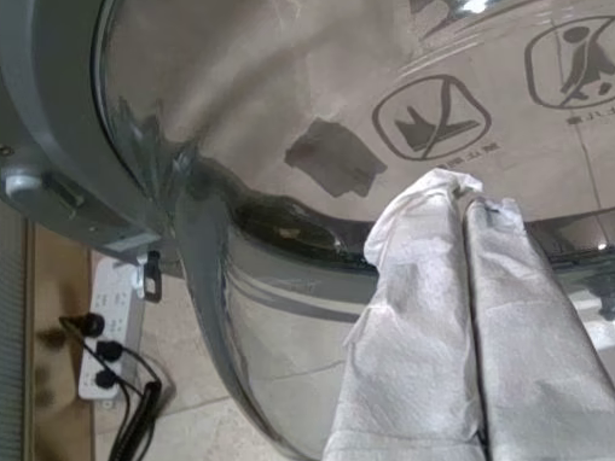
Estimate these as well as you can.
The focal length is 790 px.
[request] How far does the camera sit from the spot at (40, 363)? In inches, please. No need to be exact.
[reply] Approx. 52 in.
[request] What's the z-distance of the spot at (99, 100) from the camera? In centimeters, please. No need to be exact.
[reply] Approx. 30 cm.
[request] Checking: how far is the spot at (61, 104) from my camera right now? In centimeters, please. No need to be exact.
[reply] Approx. 30 cm.
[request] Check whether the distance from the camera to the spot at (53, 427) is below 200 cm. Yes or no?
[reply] Yes.
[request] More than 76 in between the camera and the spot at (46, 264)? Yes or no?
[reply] No.
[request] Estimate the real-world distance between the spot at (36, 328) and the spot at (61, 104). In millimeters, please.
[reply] Approx. 1111 mm.
